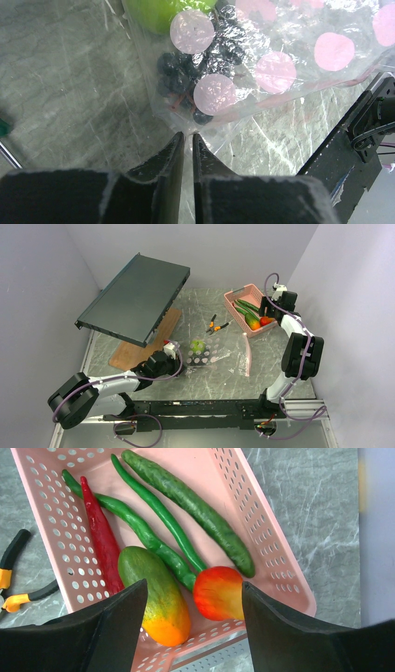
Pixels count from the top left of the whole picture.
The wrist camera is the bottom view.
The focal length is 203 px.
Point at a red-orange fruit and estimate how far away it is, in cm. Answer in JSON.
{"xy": [219, 593], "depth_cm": 19.2}
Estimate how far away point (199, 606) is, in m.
0.201
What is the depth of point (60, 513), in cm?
22.8
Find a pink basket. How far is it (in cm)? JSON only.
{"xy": [260, 532], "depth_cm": 21.7}
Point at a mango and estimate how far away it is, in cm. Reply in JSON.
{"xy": [161, 597], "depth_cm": 20.3}
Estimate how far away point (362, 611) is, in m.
0.251
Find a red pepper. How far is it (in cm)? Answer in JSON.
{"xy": [102, 541], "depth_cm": 25.3}
